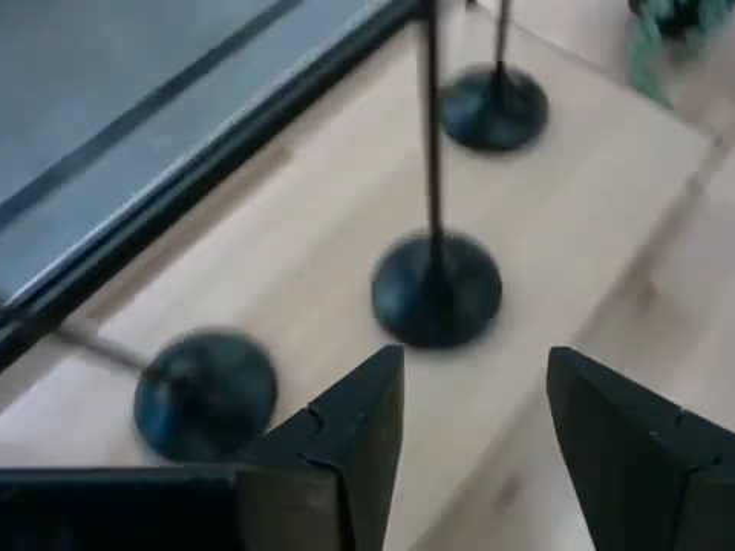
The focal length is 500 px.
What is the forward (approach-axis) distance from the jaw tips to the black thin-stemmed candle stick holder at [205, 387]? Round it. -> 10 centimeters
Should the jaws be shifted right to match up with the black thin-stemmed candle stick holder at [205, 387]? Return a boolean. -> false
